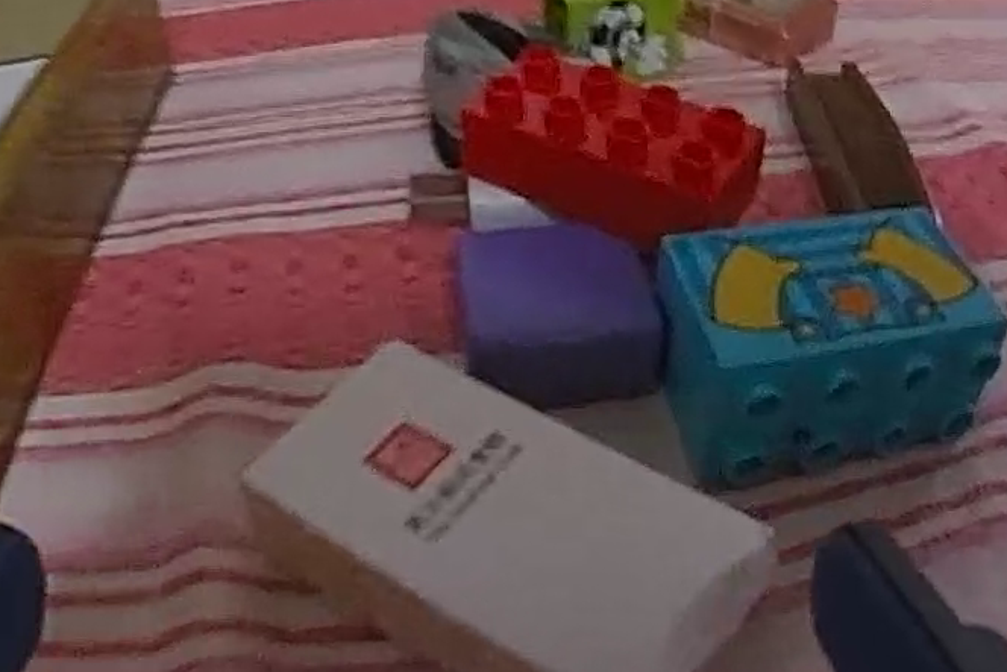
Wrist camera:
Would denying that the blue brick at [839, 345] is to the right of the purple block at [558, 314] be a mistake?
yes
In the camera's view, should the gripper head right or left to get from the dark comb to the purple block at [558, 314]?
left
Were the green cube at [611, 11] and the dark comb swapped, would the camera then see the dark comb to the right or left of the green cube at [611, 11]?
left
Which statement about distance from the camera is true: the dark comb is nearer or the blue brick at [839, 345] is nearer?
the blue brick is nearer
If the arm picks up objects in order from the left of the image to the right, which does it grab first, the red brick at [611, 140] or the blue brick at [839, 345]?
the red brick
